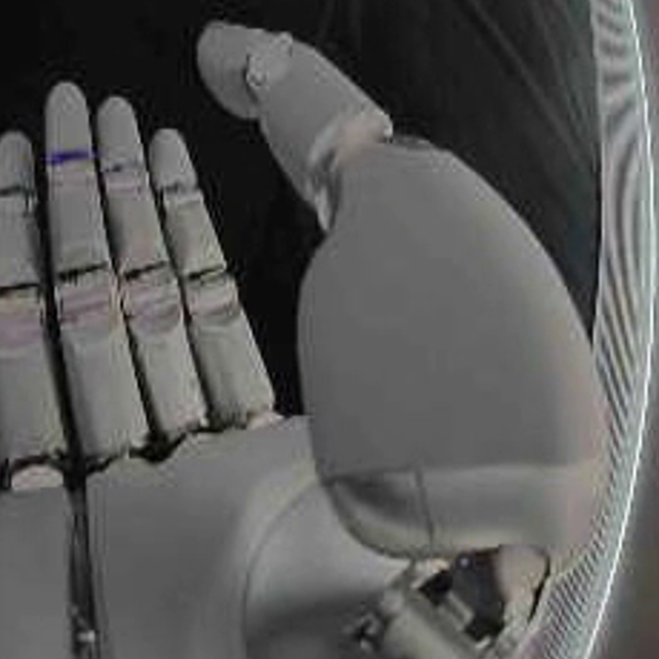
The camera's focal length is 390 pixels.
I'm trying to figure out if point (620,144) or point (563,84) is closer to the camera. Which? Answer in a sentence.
Of the two, point (620,144) and point (563,84), the one nearest the camera is point (563,84).
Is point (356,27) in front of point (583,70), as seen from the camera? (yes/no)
Yes
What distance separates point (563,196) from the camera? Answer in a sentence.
The z-distance from the camera to point (563,196) is 1.24 metres.
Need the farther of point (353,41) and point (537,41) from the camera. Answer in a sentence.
Looking at point (353,41) and point (537,41), the one further back is point (537,41).
